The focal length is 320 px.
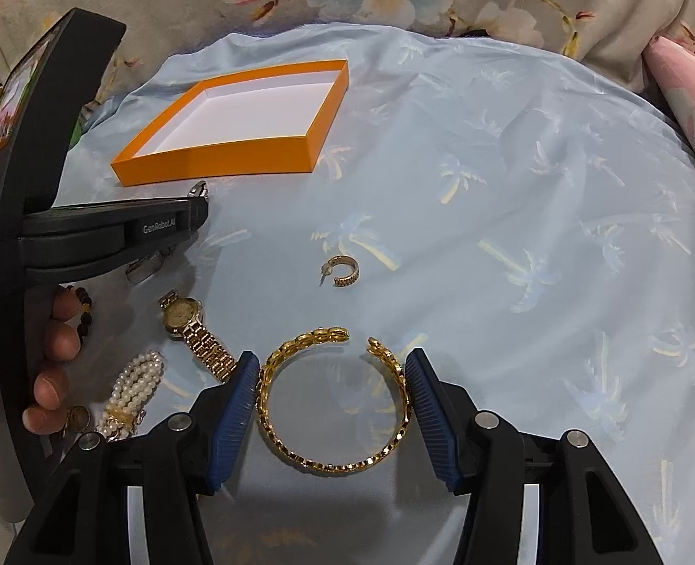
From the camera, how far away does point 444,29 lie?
397 mm

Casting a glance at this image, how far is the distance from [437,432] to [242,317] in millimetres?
108

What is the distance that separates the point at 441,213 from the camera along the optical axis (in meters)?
0.191

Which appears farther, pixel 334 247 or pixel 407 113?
pixel 407 113

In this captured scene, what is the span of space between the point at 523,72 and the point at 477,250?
319 millimetres

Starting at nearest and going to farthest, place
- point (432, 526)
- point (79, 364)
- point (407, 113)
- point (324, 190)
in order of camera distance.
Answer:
point (432, 526)
point (79, 364)
point (324, 190)
point (407, 113)

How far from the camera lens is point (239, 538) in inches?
3.51

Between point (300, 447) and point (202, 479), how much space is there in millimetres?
59

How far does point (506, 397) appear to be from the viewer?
11.7 cm

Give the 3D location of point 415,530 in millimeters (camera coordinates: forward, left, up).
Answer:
(89, -25, -88)

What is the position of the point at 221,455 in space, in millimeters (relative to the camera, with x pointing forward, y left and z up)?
(71, 32, -45)

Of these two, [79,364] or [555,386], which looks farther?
[79,364]

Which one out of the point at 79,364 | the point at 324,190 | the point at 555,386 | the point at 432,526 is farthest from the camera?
the point at 324,190

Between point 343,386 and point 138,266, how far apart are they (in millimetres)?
154

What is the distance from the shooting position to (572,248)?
165mm

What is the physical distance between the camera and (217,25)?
1.223 ft

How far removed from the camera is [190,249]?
19.0 cm

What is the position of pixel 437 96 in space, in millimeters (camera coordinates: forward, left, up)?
(292, -97, 194)

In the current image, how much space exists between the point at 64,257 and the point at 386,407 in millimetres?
127

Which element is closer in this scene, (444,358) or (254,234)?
(444,358)

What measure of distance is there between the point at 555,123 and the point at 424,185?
19.1cm

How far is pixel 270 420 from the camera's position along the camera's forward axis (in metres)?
0.121

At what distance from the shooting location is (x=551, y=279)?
0.152 m
